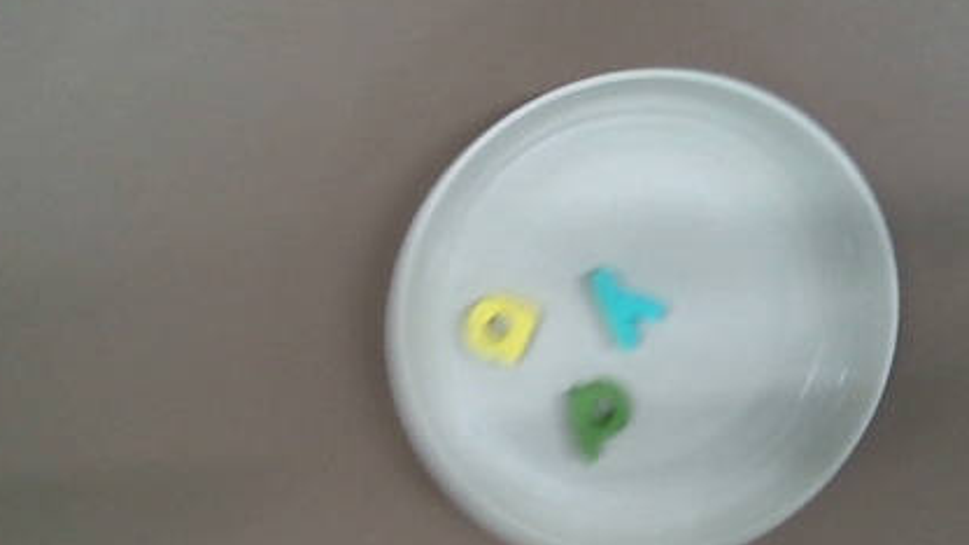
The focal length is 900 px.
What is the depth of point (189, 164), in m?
0.347
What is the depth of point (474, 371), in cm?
36.6
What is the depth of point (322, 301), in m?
0.364
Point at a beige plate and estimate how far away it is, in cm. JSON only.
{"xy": [776, 208], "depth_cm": 35.6}
